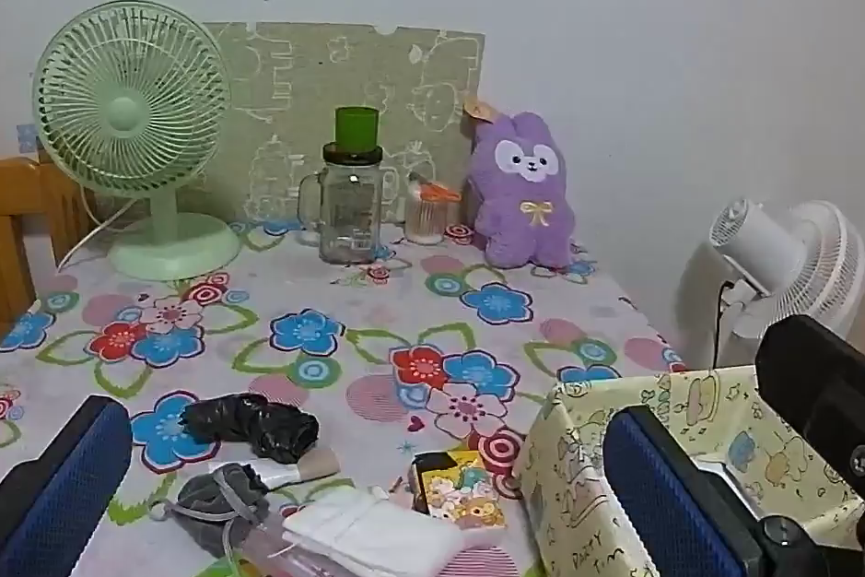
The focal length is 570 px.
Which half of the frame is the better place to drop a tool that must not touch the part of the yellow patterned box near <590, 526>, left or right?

Left

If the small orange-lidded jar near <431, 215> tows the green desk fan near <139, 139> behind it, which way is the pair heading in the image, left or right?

Right

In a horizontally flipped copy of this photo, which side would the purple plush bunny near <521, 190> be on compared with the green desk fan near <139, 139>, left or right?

Left

